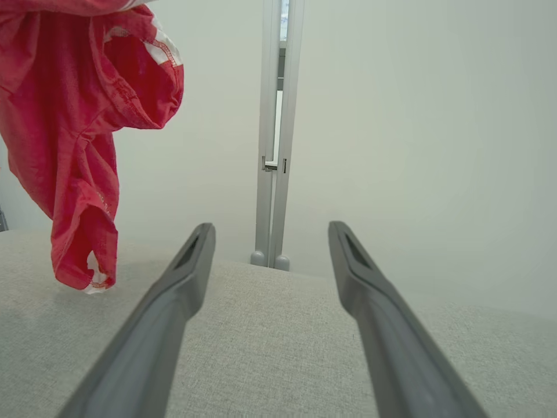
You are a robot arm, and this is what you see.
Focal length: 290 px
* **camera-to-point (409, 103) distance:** 61cm.
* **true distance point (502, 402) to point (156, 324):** 35cm.
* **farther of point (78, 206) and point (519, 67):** Point (519, 67).
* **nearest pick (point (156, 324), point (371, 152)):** Point (156, 324).
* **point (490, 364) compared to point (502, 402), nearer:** Point (502, 402).
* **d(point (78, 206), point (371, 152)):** 57cm.
